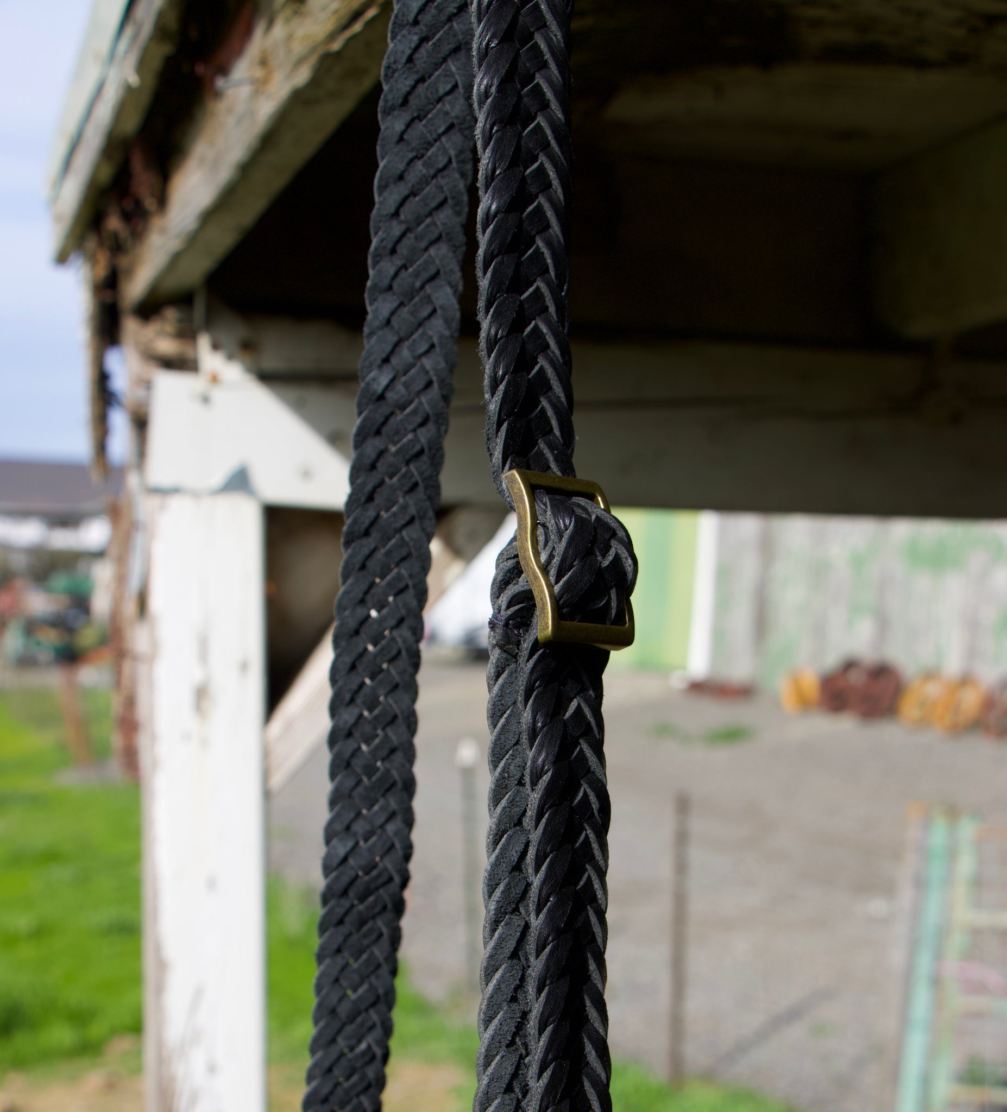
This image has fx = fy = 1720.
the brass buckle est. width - 2 centimeters.
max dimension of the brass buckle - 4 centimeters.
